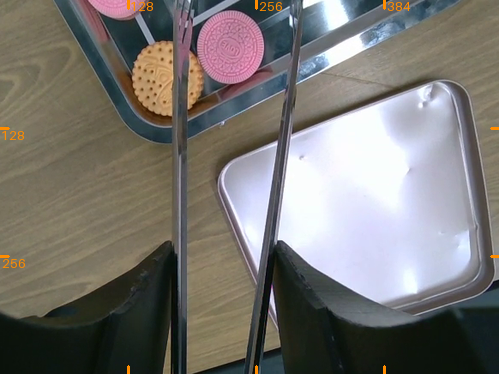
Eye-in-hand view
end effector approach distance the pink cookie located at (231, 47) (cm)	14.2
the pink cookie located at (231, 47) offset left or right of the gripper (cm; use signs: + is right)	0.5
